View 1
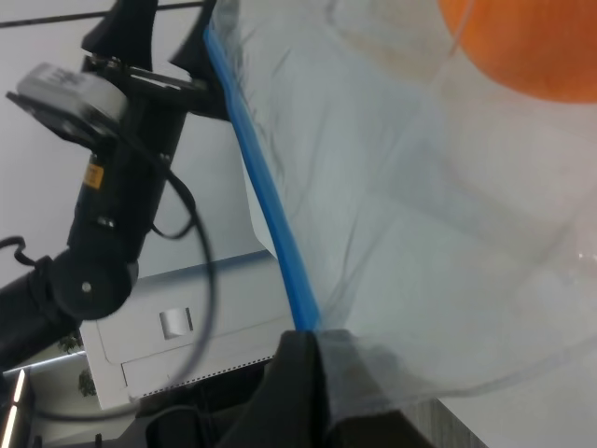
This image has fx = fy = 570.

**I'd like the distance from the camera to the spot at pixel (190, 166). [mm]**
836 millimeters.

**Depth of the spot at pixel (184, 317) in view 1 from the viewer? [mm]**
1367 millimeters.

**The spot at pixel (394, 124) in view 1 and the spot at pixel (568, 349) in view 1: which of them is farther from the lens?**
The spot at pixel (394, 124) in view 1.

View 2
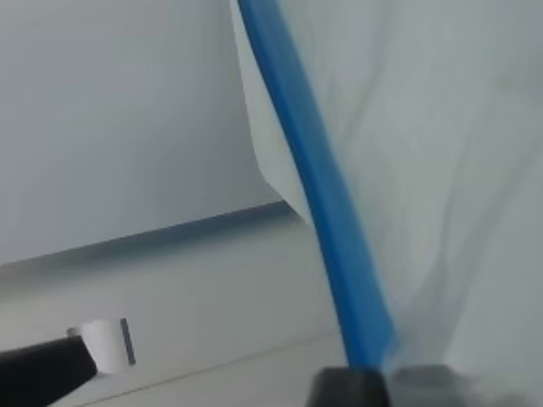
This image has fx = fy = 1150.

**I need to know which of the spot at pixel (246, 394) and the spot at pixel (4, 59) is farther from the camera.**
The spot at pixel (246, 394).

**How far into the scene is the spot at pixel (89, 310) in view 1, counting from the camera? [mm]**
398 millimeters.

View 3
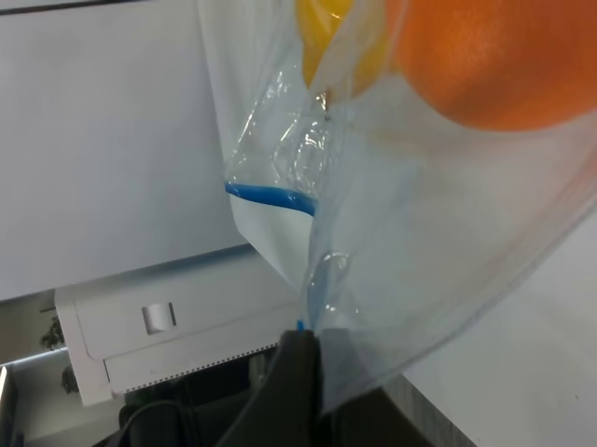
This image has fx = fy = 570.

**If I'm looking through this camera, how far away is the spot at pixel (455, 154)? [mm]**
301 millimeters.

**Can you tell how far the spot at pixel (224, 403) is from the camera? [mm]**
577 millimeters.

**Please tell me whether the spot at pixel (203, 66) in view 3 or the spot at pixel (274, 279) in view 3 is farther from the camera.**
The spot at pixel (274, 279) in view 3.

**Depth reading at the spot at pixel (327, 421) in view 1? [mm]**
88 millimeters.

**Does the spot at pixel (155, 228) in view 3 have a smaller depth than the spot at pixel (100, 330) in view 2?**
Yep.

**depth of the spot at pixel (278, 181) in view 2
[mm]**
813 millimeters.

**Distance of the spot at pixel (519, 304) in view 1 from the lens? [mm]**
307 millimeters.

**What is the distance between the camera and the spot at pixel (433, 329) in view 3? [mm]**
336 millimeters.

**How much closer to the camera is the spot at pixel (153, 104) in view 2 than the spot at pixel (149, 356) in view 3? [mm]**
508 millimeters.

